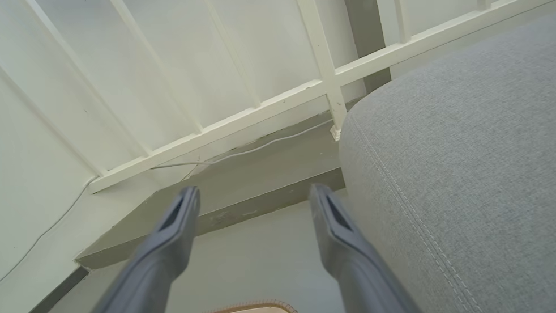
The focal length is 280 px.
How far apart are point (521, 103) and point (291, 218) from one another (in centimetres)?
55.1

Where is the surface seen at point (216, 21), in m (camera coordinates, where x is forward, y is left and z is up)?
(0.661, 0.146, 0.320)

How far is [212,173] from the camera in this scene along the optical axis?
3.173 ft

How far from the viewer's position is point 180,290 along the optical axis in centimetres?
69.0

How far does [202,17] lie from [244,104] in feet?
0.830

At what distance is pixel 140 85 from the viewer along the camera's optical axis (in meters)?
0.795

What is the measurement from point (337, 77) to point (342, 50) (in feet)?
0.785

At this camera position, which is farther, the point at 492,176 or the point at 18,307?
the point at 18,307

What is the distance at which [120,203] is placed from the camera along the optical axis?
955mm

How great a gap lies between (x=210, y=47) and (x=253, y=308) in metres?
0.629

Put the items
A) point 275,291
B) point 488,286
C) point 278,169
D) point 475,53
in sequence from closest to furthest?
point 488,286
point 475,53
point 275,291
point 278,169

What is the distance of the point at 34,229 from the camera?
2.538 feet

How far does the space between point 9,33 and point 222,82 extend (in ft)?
1.971

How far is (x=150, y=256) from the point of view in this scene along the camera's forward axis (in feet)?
0.234

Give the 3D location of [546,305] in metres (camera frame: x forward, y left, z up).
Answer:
(0.165, -0.154, -0.085)

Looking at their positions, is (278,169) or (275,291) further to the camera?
(278,169)

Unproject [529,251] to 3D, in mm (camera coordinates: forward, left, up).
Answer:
(190, -162, -61)

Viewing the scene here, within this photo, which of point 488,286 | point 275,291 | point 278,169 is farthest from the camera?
point 278,169

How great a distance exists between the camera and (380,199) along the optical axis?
323 millimetres

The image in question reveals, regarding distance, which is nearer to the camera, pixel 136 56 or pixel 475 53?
pixel 475 53

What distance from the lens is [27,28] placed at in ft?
2.288

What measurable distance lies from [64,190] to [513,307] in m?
1.056

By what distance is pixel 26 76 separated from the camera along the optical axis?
707mm
